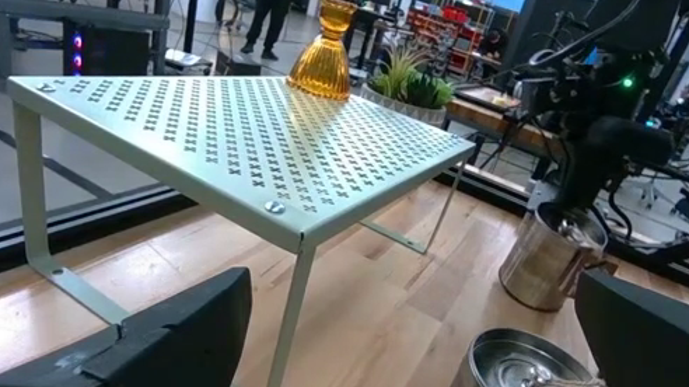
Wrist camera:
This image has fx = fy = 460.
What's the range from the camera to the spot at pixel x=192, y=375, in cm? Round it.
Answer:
~8 centimetres
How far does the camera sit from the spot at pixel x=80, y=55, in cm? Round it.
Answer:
~225 centimetres
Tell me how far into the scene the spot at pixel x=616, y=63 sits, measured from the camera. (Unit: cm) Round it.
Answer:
~41 centimetres
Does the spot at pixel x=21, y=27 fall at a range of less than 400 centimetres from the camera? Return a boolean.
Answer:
true
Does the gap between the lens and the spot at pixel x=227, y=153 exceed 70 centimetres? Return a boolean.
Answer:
false
